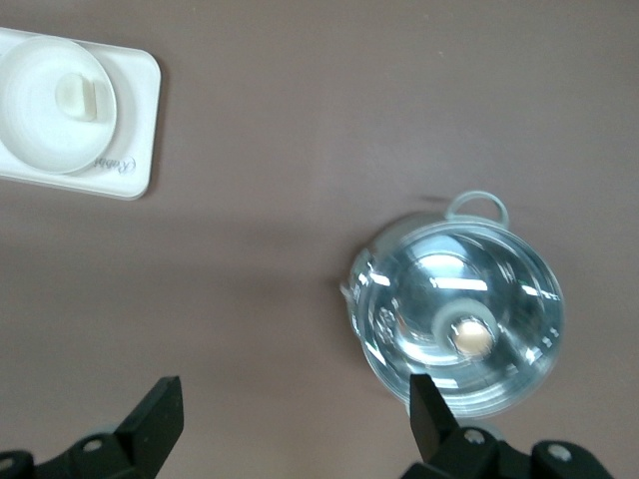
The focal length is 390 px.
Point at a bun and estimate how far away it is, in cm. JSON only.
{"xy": [80, 98], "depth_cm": 56.4}
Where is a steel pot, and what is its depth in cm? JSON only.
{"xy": [459, 319], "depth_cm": 41.8}
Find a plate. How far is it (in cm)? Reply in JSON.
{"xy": [40, 126], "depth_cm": 59.6}
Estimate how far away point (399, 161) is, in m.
0.57
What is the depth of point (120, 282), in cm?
62.2
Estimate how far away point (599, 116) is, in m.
0.54
